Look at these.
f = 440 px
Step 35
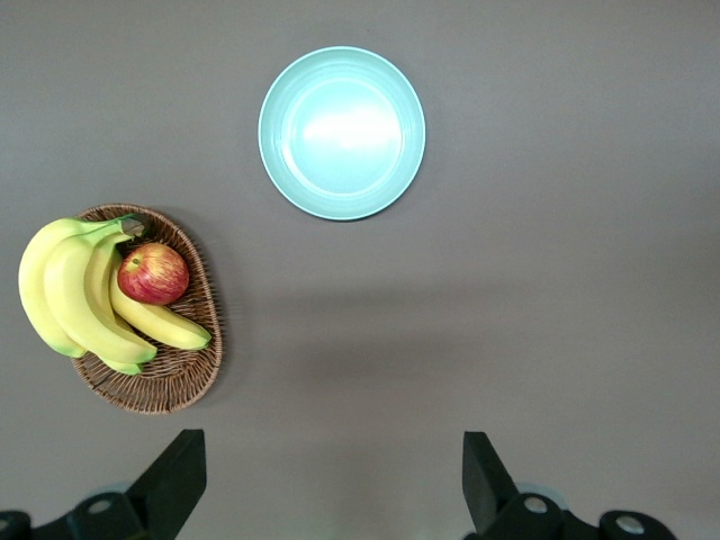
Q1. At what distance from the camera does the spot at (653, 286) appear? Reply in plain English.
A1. 22.0 inches from the camera.

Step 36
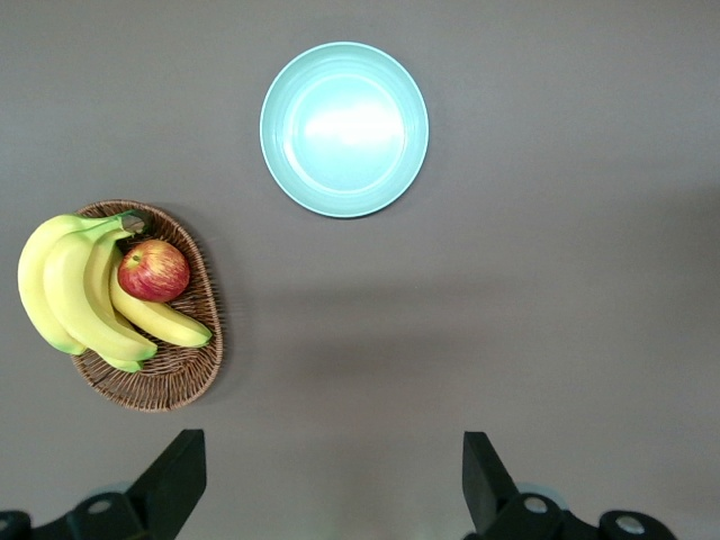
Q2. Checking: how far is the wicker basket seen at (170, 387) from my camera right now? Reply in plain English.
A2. About 22.7 inches.

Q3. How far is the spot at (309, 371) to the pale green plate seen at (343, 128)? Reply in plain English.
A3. Looks like 12.5 inches.

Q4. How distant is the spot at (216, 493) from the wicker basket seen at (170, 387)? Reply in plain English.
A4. Roughly 7.1 inches in a straight line.

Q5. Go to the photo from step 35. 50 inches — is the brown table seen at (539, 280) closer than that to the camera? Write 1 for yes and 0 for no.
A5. 1

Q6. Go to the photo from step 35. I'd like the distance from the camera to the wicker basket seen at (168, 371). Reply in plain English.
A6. Depth: 23.0 inches.

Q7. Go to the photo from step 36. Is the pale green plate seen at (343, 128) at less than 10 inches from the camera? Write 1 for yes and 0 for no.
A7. 0

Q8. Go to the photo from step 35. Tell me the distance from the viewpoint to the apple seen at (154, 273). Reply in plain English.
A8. Roughly 20.2 inches.

